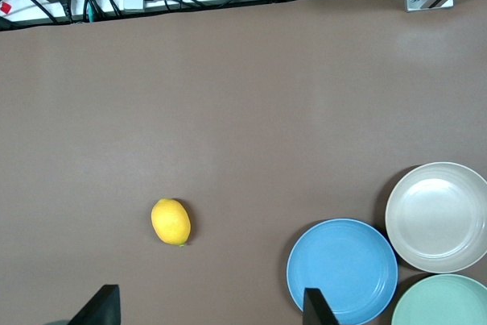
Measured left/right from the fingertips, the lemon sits 0.098 metres left.
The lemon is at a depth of 0.537 metres.
